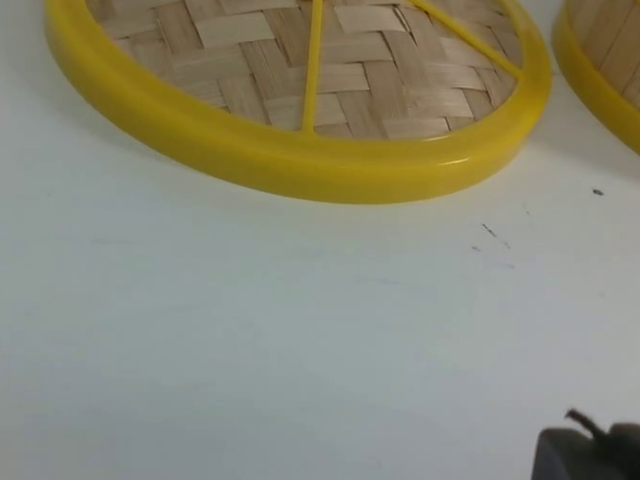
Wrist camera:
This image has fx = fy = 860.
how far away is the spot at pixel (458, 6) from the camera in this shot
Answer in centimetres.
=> About 38.6 centimetres.
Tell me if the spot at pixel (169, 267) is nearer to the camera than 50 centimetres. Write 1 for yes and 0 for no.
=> 1
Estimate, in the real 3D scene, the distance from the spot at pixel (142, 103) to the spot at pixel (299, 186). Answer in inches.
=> 2.5 inches or so.
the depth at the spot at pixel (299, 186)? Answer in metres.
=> Around 0.307 metres.
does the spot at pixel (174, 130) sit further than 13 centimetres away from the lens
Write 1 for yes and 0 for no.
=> 1
